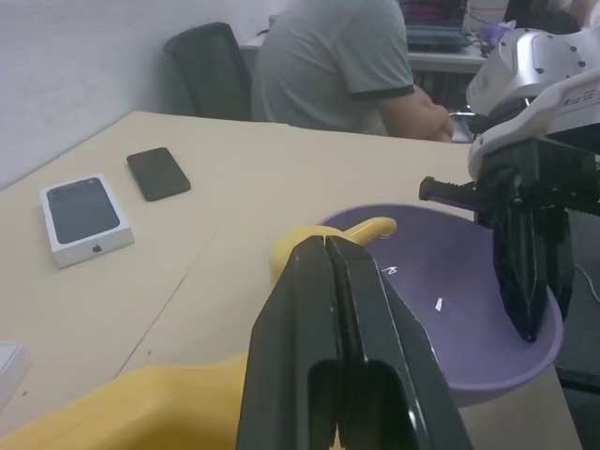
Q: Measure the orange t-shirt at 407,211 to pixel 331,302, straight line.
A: I don't see an orange t-shirt.
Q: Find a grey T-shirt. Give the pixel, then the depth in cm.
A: 328,62, 83.8 centimetres
